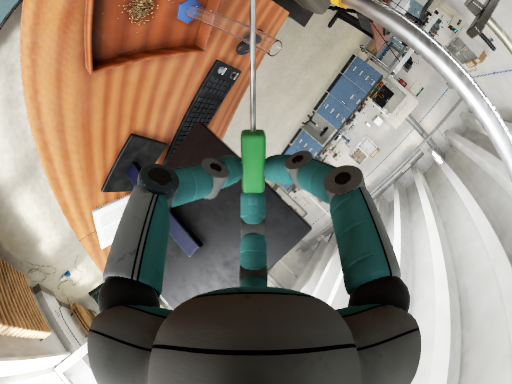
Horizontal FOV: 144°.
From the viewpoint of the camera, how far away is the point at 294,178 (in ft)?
0.437

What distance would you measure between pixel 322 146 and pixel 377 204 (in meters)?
3.381

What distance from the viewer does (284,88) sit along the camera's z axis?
270.7cm

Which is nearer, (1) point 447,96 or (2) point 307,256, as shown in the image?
(1) point 447,96

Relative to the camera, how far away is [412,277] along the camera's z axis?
2933mm

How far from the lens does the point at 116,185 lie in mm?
547

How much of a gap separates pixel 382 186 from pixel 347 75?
418.4 cm

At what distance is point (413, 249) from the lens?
3.585 metres

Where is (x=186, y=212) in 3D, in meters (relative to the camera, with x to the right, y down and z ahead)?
(-0.185, 0.054, 0.517)

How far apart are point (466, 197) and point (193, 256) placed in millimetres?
4285

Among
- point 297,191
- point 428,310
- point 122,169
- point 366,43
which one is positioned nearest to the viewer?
point 122,169

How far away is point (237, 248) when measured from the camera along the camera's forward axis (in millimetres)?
485

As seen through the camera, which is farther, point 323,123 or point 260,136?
point 323,123

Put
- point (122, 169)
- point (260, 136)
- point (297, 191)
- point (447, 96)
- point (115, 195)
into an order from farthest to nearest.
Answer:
1. point (297, 191)
2. point (447, 96)
3. point (115, 195)
4. point (122, 169)
5. point (260, 136)

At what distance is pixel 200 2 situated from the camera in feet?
0.981

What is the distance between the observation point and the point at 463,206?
107.05 inches

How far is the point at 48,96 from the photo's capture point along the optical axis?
206mm

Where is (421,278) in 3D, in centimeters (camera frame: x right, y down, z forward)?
(313.7, 163.9, 270.9)

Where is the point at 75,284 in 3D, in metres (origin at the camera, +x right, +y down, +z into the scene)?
(-2.523, 1.293, 1.834)

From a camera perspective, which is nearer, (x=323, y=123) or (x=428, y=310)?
(x=428, y=310)

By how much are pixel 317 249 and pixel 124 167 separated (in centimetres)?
921.6

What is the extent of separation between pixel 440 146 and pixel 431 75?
2439 millimetres

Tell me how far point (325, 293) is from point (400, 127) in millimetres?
5963
